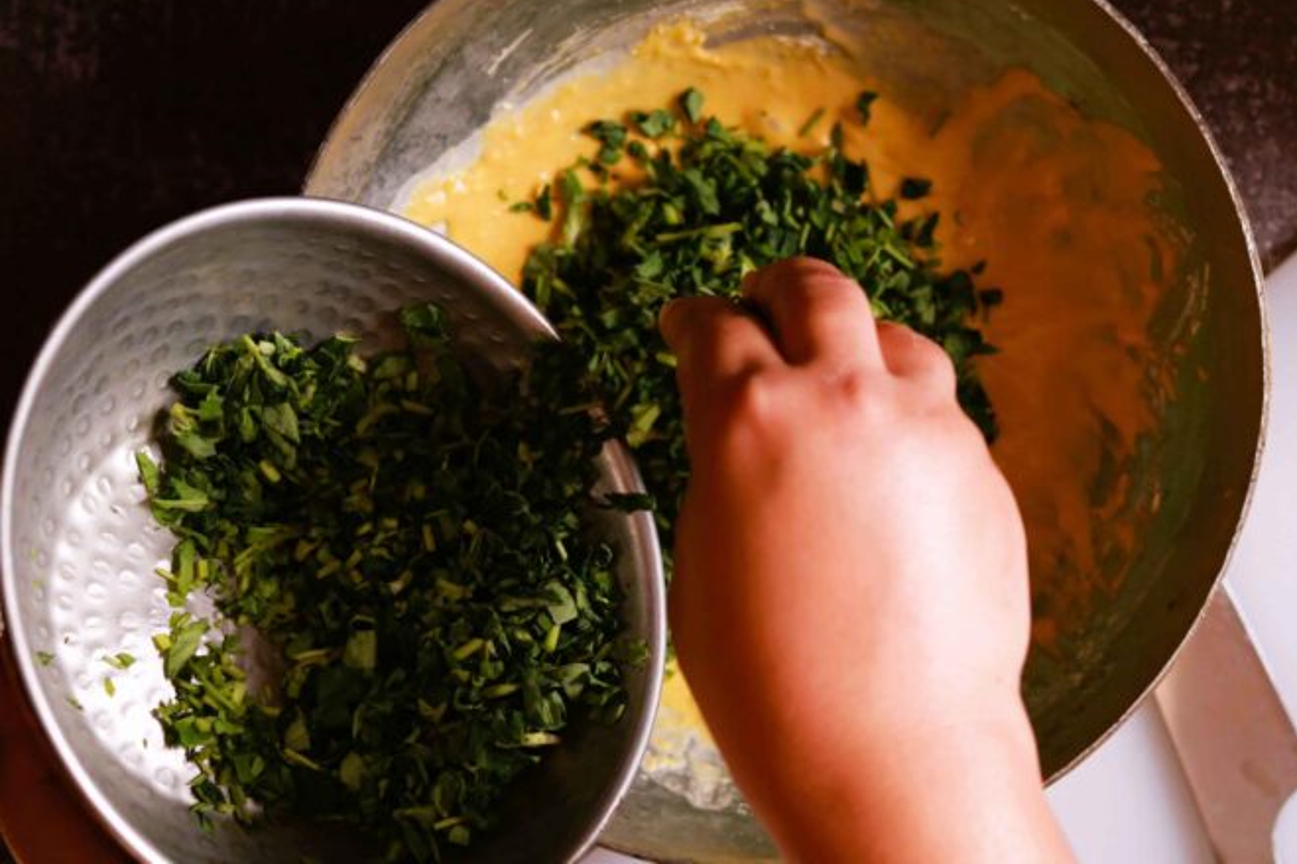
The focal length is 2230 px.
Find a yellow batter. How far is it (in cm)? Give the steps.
Location: (992, 215)
Edge pixels: (591, 73), (1158, 374)
Size in pixels = sqrt((1158 - 591)^2 + (374 - 73)^2) = 642 px
Real size ≈ 20.3 cm
Depth = focal length * real size / size in pixels = 2230 * 20.3 / 642 = 70.5 cm
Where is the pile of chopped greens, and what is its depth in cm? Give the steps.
Location: (711, 246)
Edge pixels: (526, 266), (979, 266)
Size in pixels = 979 - 526 = 453 px
Real size ≈ 14.0 cm
Depth = focal length * real size / size in pixels = 2230 * 14.0 / 453 = 68.9 cm
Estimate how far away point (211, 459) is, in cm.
63.3
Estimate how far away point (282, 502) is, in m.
0.638
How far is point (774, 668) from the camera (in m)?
0.531
